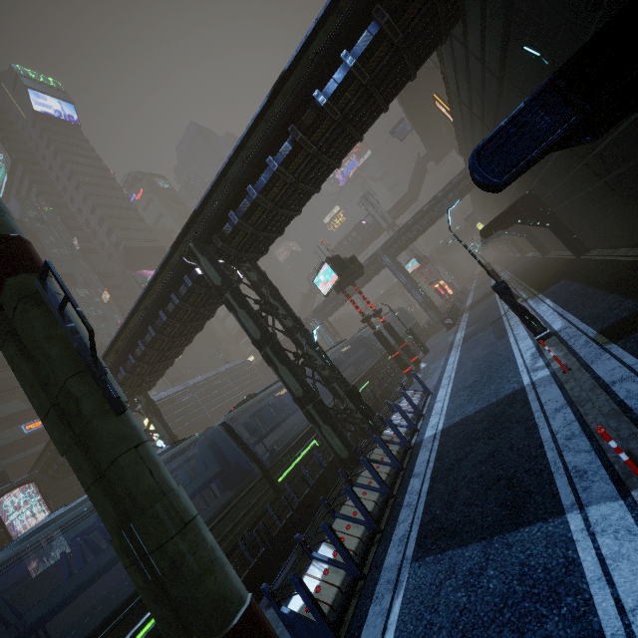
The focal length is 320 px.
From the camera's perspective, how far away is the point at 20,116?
219 ft

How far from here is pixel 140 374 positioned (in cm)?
1883

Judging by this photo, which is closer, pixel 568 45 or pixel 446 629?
pixel 446 629

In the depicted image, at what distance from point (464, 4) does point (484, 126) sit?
854cm

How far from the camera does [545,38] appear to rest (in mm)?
8367

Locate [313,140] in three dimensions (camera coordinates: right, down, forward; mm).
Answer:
(-194, -6346, 11312)

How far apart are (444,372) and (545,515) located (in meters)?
12.4

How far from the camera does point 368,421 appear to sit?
47.2 feet

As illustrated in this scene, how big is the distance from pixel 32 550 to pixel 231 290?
1072 inches

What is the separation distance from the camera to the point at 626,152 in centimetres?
873

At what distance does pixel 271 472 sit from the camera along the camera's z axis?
12.8 meters

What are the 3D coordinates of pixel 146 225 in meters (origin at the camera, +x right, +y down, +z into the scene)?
(-36.46, -19.65, 67.25)

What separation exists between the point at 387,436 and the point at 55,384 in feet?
31.3

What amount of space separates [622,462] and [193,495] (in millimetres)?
11721

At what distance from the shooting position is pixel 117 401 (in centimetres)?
622

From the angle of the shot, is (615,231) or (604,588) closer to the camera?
(604,588)

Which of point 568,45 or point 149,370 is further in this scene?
point 149,370

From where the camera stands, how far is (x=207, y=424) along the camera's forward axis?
3972 centimetres

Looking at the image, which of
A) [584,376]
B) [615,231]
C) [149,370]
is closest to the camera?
[584,376]

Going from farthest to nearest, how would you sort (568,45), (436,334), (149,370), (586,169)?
(436,334) → (149,370) → (586,169) → (568,45)

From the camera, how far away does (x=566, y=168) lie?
41.9 feet

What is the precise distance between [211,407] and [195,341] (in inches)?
911

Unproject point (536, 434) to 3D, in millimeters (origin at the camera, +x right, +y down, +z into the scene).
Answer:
(4537, 2398, 6645)
